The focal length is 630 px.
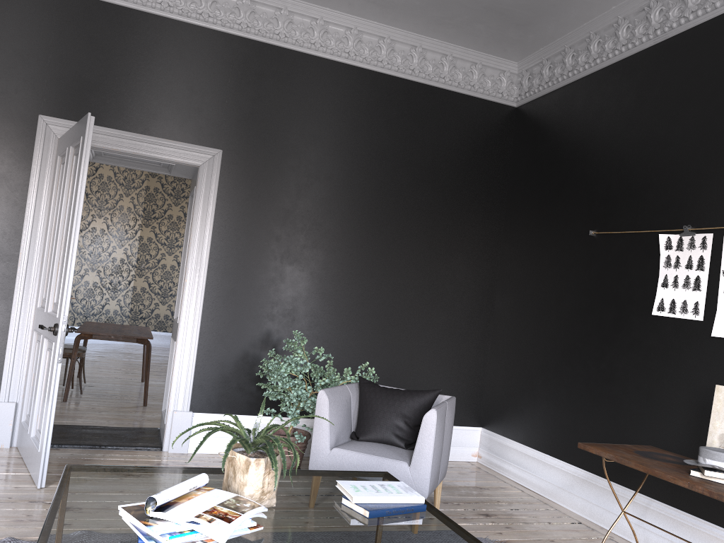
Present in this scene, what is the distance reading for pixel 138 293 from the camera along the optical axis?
13581 millimetres

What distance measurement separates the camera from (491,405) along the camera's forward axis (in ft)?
19.8

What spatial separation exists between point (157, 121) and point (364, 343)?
8.49 feet

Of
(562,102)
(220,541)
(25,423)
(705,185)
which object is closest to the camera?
(220,541)

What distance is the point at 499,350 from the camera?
602cm

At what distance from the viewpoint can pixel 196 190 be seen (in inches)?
205

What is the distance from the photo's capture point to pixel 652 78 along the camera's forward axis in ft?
15.1

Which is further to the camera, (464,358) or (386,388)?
(464,358)

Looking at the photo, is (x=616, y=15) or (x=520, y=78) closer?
(x=616, y=15)

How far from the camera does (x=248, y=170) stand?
535 cm

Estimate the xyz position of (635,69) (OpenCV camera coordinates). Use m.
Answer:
(2.08, -1.63, 4.77)

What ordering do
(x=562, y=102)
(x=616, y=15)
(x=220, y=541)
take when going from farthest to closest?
(x=562, y=102) > (x=616, y=15) > (x=220, y=541)

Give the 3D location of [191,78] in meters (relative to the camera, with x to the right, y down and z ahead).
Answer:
(-1.41, -1.71, 5.19)

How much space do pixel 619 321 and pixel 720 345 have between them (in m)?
0.85

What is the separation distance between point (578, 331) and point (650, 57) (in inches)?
83.7

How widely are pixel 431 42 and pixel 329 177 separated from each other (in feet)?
5.31

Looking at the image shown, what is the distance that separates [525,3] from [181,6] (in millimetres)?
2777

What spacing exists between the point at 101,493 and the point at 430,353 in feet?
13.1

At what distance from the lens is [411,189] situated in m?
5.88

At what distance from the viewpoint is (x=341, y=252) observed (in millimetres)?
5646

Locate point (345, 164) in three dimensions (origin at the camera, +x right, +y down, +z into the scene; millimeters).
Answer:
(-150, -1079, 5654)

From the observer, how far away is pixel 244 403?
17.6ft

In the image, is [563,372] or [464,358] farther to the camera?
[464,358]
